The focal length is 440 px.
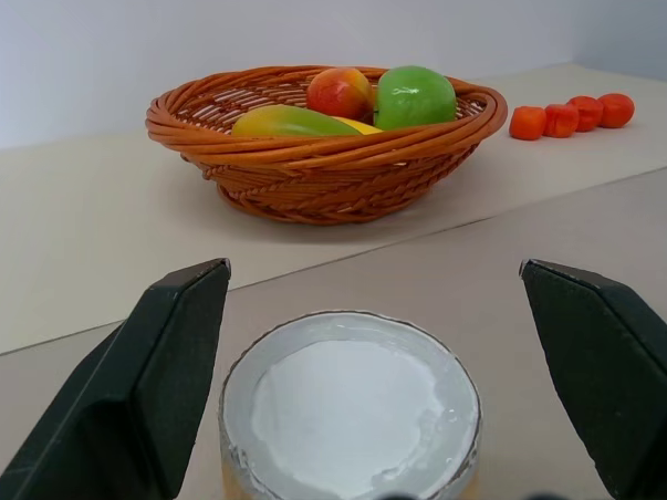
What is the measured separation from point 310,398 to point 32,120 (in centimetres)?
57.1

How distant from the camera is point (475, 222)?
0.320 metres

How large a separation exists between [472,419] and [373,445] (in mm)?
27

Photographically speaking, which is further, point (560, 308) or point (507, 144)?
point (507, 144)

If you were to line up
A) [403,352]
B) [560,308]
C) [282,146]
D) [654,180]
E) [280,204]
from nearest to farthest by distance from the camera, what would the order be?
[560,308] → [403,352] → [282,146] → [280,204] → [654,180]

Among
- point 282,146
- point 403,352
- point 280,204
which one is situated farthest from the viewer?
point 280,204

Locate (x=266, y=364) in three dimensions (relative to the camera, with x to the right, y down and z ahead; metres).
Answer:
(-0.018, 0.031, 0.118)

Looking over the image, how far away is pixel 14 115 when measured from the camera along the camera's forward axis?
0.507 m

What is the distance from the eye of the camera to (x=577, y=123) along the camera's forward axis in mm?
473

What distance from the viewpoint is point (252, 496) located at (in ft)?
0.264

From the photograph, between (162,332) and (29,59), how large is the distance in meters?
0.577

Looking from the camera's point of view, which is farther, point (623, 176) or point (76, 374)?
point (623, 176)

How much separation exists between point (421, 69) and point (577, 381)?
338mm

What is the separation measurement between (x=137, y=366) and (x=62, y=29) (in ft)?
1.895

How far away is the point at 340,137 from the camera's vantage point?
0.805 feet

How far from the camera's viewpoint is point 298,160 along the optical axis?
0.810ft

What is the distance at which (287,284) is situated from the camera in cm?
26.6

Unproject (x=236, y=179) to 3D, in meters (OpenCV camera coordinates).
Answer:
(-0.065, -0.047, 0.290)

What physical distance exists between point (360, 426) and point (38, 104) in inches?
22.88

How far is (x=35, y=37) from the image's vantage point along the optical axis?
483 millimetres

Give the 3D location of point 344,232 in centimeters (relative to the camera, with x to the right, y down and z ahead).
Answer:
(0.8, -1.2, 31.0)

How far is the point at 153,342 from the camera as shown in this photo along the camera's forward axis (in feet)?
0.212
